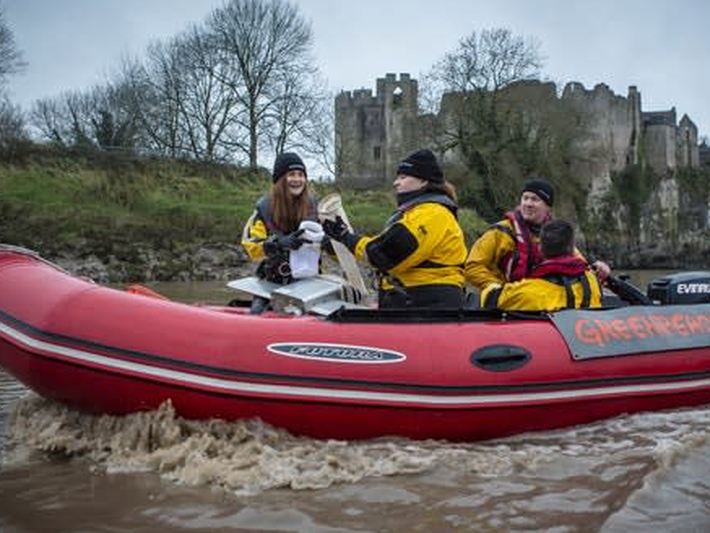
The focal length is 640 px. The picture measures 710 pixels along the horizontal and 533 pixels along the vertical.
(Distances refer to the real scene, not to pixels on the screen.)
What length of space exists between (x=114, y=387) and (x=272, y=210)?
6.42 feet

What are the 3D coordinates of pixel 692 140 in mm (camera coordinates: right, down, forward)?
(23891, -8906, 44005)

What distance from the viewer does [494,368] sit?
3783 millimetres

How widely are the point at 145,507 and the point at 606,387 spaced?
9.14 ft

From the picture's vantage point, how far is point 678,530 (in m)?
2.47

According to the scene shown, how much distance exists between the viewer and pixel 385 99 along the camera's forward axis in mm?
44307

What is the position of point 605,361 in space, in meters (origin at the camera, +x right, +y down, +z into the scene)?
(1.60, 0.61, 4.05)

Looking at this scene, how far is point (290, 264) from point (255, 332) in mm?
1333

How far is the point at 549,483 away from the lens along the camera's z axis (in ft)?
10.00

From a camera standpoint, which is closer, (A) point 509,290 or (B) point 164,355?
(B) point 164,355

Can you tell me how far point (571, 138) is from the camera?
30168 mm

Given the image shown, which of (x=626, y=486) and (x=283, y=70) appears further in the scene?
(x=283, y=70)

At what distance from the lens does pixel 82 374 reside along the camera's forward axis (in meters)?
3.55

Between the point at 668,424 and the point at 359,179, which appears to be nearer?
the point at 668,424

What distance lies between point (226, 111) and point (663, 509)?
1194 inches

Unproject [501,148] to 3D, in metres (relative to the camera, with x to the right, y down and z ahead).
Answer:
(6.86, -5.52, 29.69)

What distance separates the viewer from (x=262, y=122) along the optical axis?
30188mm

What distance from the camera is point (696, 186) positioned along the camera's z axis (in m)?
41.5

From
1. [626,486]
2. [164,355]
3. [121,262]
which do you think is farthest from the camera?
[121,262]

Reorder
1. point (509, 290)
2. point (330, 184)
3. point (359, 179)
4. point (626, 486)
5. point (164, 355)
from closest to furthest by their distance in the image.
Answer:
point (626, 486)
point (164, 355)
point (509, 290)
point (330, 184)
point (359, 179)

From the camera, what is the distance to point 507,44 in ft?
96.9

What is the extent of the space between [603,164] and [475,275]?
37.0m

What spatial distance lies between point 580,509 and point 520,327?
1.50 m
